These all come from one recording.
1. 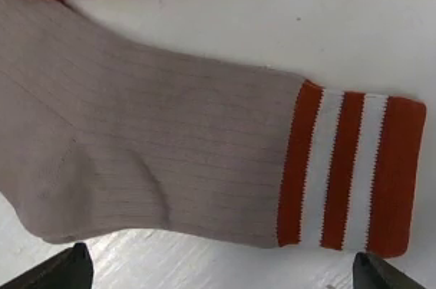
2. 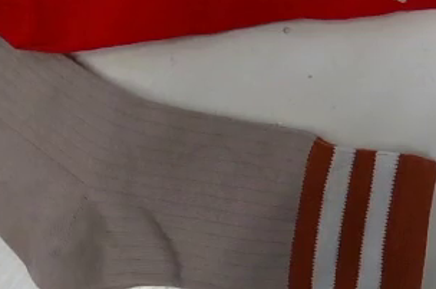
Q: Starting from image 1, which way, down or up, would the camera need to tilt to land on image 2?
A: up
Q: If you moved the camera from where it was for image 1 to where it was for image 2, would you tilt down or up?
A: up
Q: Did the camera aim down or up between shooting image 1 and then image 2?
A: up
